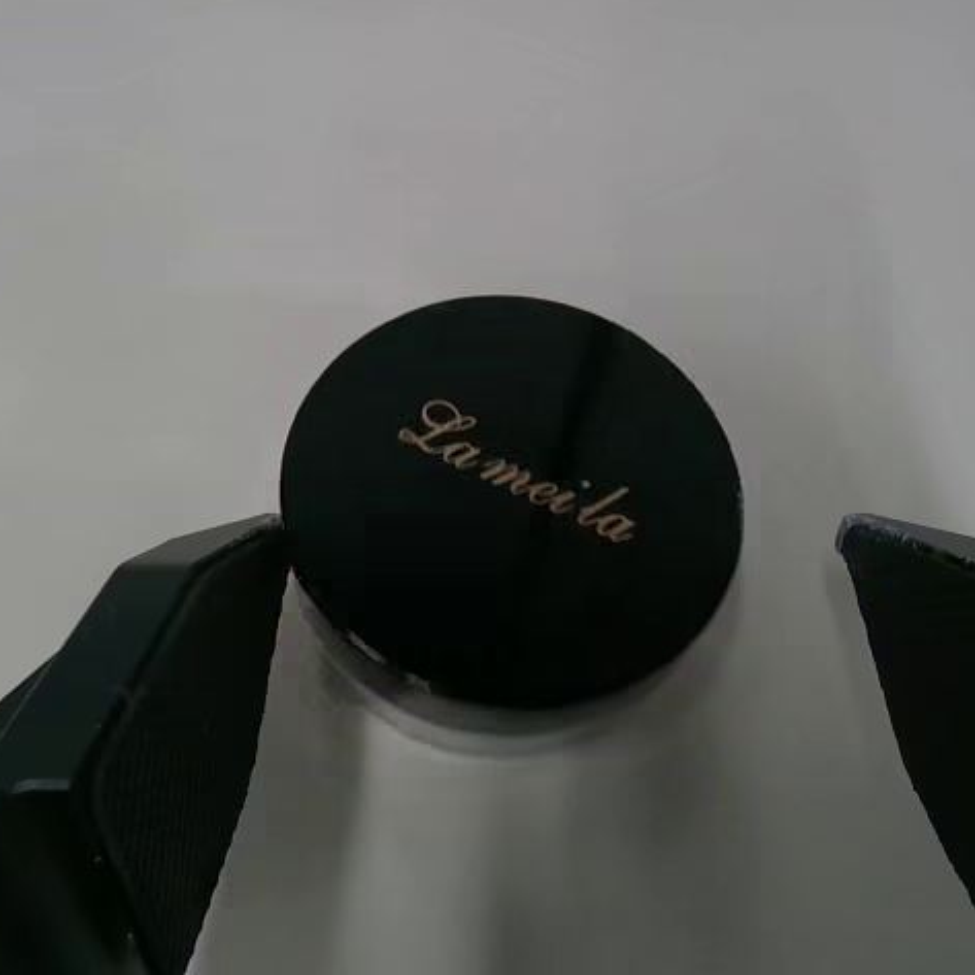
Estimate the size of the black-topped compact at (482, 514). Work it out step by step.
Actual size: about 5.1 cm
Edges: (300, 580), (721, 428)
Size in pixels = sqrt((721 - 300)^2 + (580 - 428)^2) = 448 px
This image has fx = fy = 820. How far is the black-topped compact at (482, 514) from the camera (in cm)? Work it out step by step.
Depth = focal length * actual size / size in pixels = 820 * 5.1 / 448 = 9.3 cm
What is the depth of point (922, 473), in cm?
13.4
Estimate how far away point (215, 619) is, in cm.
7.5
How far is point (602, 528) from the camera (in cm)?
8.9
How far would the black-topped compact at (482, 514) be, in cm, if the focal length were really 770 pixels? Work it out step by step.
Depth = focal length * actual size / size in pixels = 770 * 5.1 / 448 = 8.8 cm
